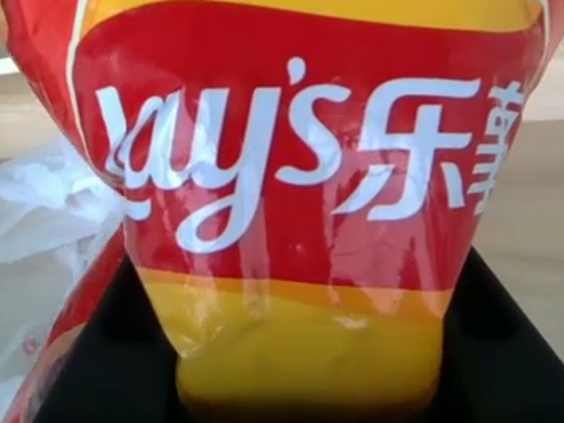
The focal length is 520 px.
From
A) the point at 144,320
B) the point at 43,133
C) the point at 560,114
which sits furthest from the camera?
the point at 43,133

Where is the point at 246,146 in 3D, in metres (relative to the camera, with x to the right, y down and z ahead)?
(-0.004, -0.008, 0.062)

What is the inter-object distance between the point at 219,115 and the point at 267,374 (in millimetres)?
36

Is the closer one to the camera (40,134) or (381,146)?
(381,146)

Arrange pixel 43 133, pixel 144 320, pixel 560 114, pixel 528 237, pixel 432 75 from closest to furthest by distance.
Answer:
pixel 432 75 → pixel 144 320 → pixel 528 237 → pixel 560 114 → pixel 43 133

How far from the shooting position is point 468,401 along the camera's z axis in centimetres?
7.2

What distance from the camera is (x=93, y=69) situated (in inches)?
2.41

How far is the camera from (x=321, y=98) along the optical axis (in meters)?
0.061

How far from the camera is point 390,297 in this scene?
7.0 centimetres

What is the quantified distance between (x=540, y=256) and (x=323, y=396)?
16.10 inches

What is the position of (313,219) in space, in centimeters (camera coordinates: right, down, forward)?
(0.4, 0.1, 6.5)

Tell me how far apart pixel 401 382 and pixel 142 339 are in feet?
0.127

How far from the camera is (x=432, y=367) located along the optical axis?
0.077 meters

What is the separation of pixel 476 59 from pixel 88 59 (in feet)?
0.150

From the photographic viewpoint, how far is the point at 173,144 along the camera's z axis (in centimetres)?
6.2

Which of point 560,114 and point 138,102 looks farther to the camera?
point 560,114

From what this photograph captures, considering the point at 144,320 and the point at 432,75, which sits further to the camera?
the point at 144,320

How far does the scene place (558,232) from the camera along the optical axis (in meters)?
0.453

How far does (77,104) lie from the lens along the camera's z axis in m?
0.065

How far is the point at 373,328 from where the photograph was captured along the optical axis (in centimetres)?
7.1

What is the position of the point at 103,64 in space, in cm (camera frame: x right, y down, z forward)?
(-2.1, -1.7, 6.1)
